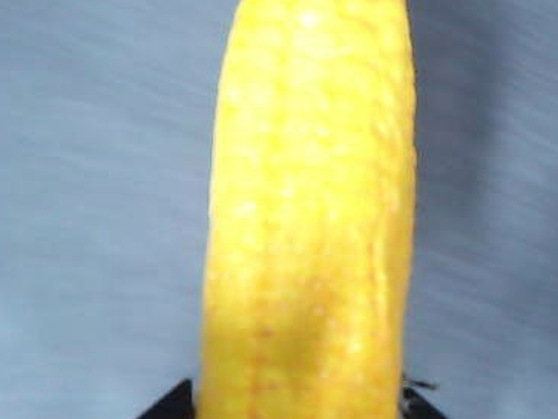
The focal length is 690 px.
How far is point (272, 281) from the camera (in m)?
0.100
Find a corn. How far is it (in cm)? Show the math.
Location: (311, 175)
Opposite edges: (206, 274), (406, 293)
Apparent size = sqrt((406 - 206)^2 + (293 - 274)^2) = 201 px
Real size: about 3.1 cm
Distance = focal length * real size / apparent size = 690 * 3.1 / 201 = 10.6 cm
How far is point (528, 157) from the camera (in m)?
0.158
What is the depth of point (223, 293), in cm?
10.4
